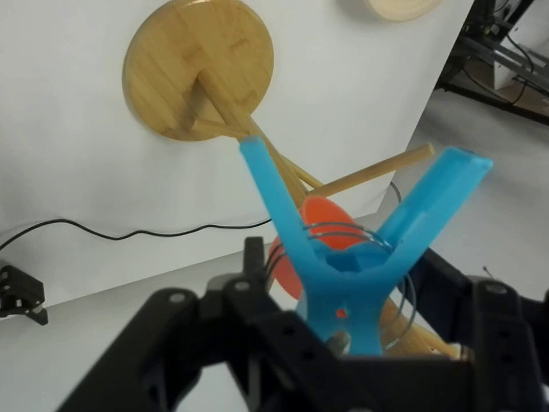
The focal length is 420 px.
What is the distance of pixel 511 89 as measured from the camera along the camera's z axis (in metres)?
1.297

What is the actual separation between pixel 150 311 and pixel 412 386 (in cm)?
6.5

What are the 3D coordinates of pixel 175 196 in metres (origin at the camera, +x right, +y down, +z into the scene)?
(-0.131, -0.012, 0.545)

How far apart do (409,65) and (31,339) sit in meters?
0.642

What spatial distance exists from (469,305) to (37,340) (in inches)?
23.90

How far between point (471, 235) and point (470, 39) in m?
0.462

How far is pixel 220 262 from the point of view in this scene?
694 mm

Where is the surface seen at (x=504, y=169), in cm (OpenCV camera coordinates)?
(59.5, -9.6, 112.3)

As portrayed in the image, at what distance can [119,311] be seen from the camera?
0.612m

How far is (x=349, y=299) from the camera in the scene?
0.473 ft

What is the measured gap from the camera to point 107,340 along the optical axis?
0.578 meters

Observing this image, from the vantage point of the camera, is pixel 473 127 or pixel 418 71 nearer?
pixel 418 71

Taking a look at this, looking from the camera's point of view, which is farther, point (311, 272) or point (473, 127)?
point (473, 127)

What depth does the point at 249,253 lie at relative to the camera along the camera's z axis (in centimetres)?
14.8

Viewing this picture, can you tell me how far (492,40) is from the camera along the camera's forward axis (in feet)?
3.653

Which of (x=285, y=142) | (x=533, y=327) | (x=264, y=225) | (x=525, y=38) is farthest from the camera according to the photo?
(x=525, y=38)

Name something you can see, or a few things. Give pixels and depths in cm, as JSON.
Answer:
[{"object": "peg", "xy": [343, 298], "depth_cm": 14.4}]

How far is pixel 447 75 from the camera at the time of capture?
1152 mm
